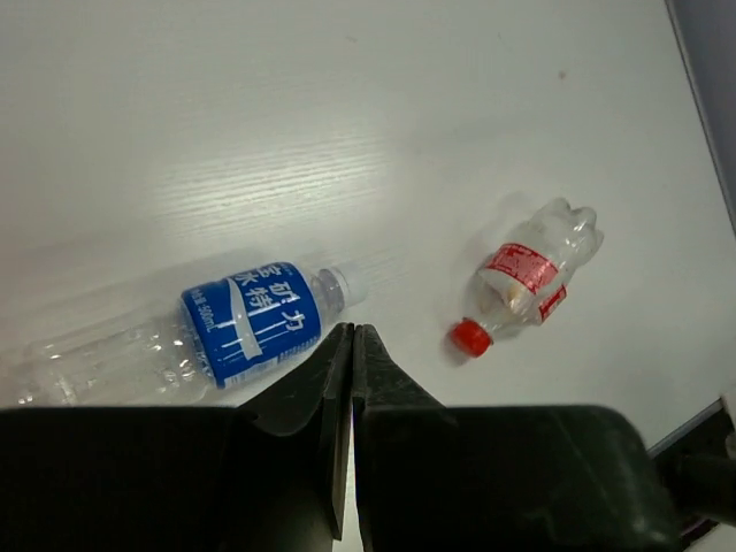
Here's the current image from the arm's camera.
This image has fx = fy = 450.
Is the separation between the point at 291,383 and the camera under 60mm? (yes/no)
no
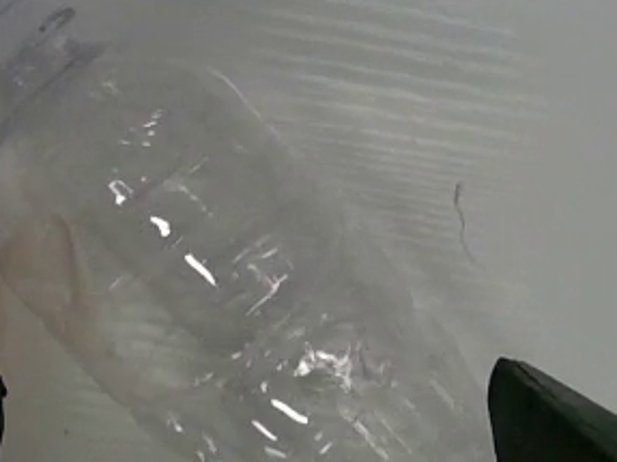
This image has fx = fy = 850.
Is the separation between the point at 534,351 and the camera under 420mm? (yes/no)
yes
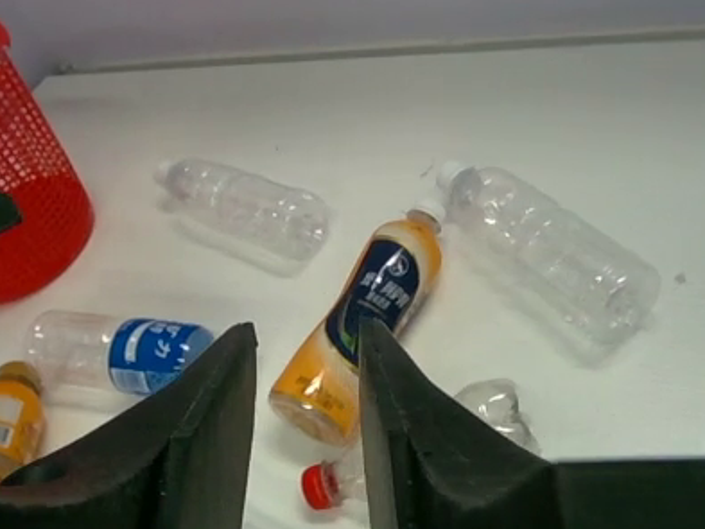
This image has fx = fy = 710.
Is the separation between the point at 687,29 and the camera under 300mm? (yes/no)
no
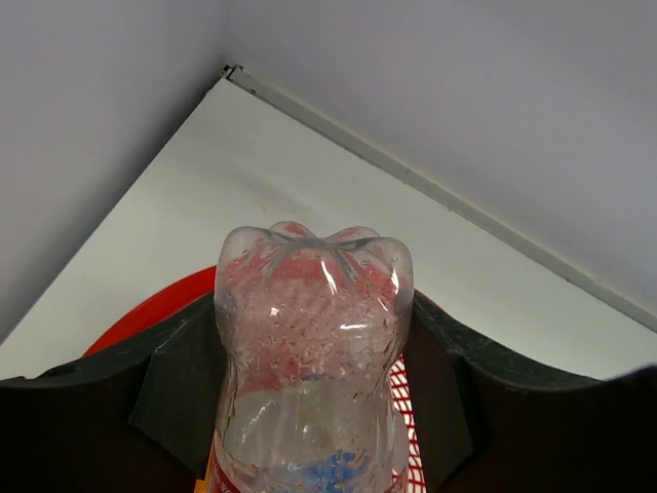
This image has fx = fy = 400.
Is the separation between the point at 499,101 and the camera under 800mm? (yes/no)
yes
